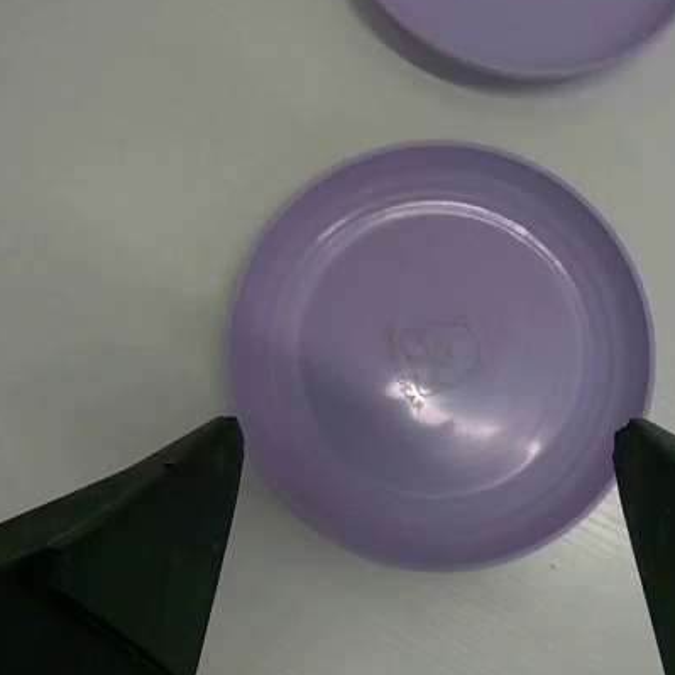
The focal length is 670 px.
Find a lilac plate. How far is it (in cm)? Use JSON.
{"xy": [439, 335], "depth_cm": 33.0}
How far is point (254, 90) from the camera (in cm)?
33.8
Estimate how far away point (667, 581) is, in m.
0.117
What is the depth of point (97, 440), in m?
0.310
